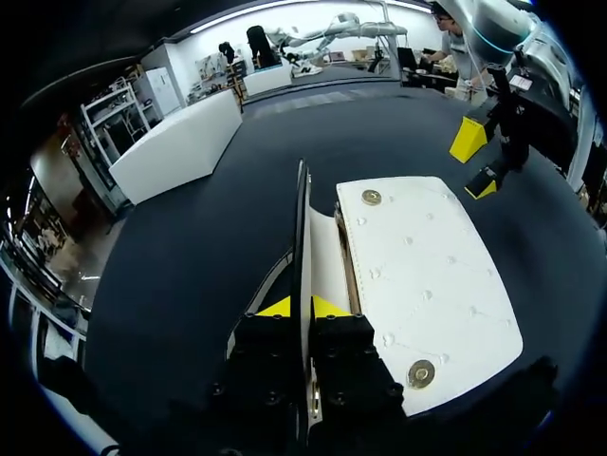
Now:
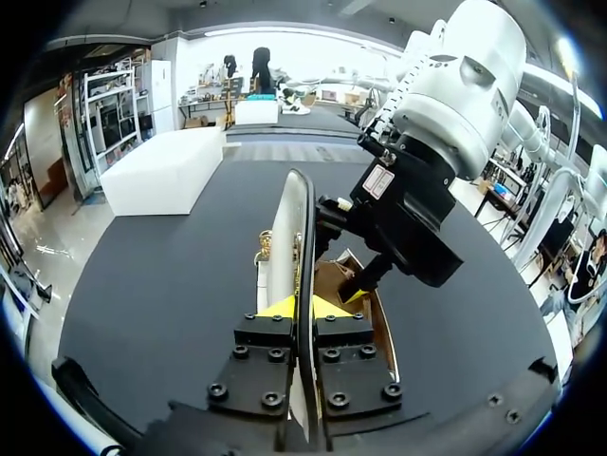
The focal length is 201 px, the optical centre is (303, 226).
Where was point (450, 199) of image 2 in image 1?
moved
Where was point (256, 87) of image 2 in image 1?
[261, 65]
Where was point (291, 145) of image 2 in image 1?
[312, 95]
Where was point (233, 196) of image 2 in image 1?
[260, 145]
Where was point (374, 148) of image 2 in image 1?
moved
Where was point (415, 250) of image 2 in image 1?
moved
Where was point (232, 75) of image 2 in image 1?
[233, 61]
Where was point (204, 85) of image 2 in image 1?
[207, 78]
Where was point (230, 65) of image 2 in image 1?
[227, 51]
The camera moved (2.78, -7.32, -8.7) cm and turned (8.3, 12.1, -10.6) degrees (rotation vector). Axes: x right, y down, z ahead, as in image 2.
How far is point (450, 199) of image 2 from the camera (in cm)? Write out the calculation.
In image 1: it moved, so can't triangulate
Depth by eye: about 13.1 cm
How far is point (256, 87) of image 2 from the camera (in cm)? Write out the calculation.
In image 1: (261, 65)
Lens distortion: too large to triangulate
Depth by eye: about 356.1 cm
